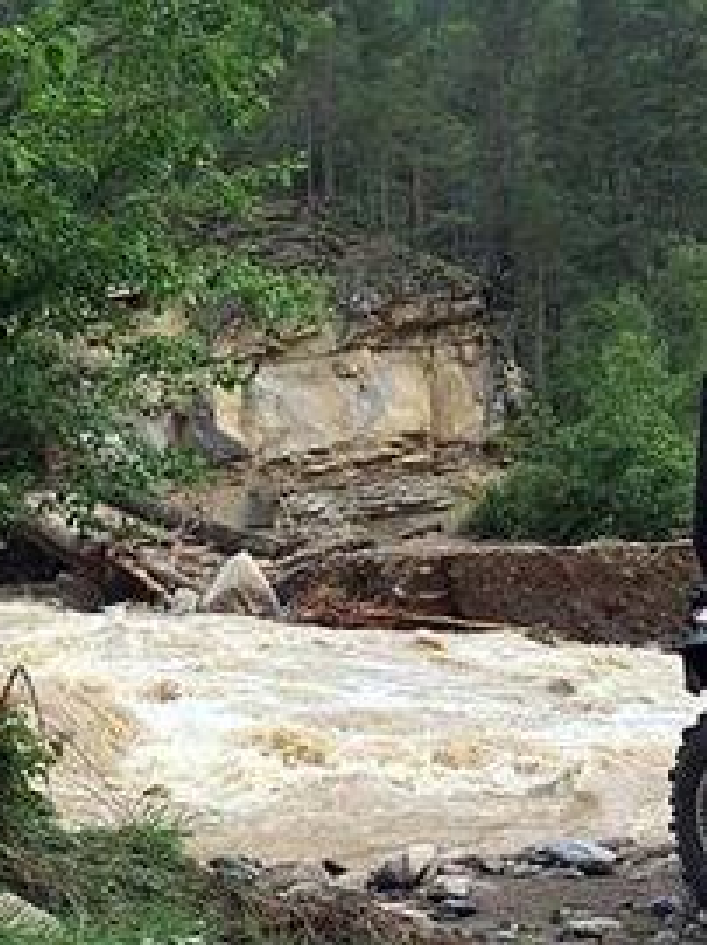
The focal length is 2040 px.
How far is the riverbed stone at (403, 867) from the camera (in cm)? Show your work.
Edges: (367, 885), (439, 854)
Physical span ≈ 34.6 cm
Span in pixels = √((439 − 367)² + (885 − 854)²) = 78 px
Depth = focal length × physical span / span in pixels = 2040 × 34.6 / 78 = 904.9 cm
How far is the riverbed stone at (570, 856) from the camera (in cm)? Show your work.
Edges: (534, 846), (617, 865)
Physical span ≈ 38.4 cm
Span in pixels = √((617 − 534)² + (865 − 846)²) = 85 px
Depth = focal length × physical span / span in pixels = 2040 × 38.4 / 85 = 921.6 cm
